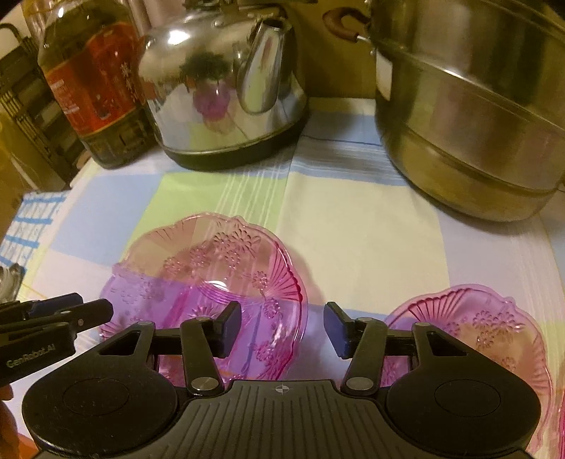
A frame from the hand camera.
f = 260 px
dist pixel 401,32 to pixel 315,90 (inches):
10.2
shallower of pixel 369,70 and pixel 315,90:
pixel 369,70
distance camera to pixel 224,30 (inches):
7.7
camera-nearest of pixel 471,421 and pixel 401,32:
pixel 471,421
